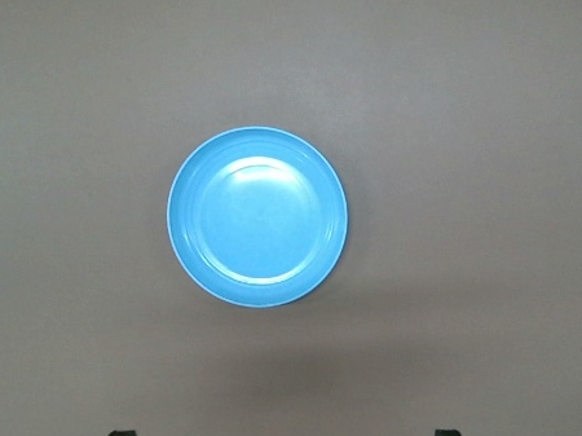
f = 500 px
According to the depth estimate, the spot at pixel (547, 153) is 54.7 cm from the camera.
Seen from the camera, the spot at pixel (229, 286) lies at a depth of 56.6 cm.
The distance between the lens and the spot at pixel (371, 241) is 56.6 cm.
